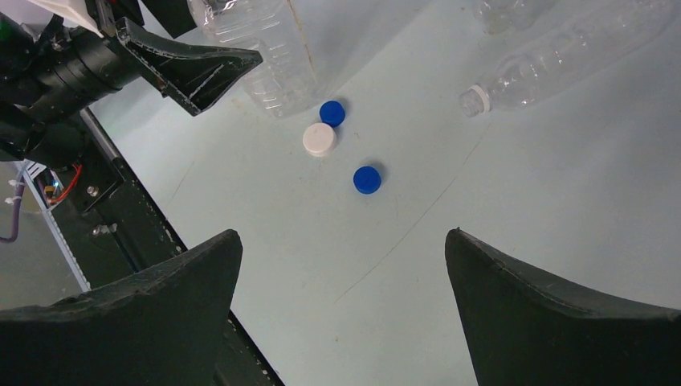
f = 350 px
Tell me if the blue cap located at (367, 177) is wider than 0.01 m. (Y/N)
Y

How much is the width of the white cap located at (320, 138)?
Roughly 0.039 m

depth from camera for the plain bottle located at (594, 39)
Roughly 0.384 m

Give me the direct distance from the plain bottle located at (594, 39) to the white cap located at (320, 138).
Roughly 0.329 m

